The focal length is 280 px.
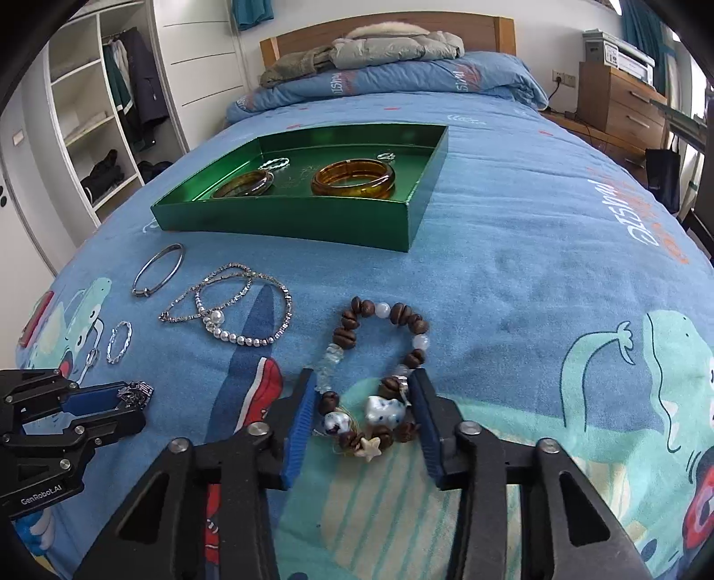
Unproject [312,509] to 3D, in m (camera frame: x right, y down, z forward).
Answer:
(-0.021, 0.082, 0.086)

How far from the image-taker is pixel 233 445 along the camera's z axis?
65mm

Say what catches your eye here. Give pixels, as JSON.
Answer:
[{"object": "wardrobe", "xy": [103, 112]}]

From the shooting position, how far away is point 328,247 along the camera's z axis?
181mm

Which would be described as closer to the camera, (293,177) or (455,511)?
(455,511)

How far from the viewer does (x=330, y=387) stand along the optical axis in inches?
4.61

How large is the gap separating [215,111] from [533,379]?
1966 millimetres

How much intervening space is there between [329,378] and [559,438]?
0.348 feet

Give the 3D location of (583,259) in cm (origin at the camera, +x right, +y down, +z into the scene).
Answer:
(15.3, -3.1, 14.5)

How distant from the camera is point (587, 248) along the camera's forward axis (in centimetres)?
15.2

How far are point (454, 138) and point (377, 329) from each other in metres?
0.356

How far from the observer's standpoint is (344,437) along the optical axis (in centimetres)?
9.4

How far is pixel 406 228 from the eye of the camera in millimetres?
155

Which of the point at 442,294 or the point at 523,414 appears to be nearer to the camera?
the point at 523,414

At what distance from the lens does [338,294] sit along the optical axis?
0.151 meters

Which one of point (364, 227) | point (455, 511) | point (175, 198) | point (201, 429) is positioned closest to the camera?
point (455, 511)

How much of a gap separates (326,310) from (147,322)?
151 mm

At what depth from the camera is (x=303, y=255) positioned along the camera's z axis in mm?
179
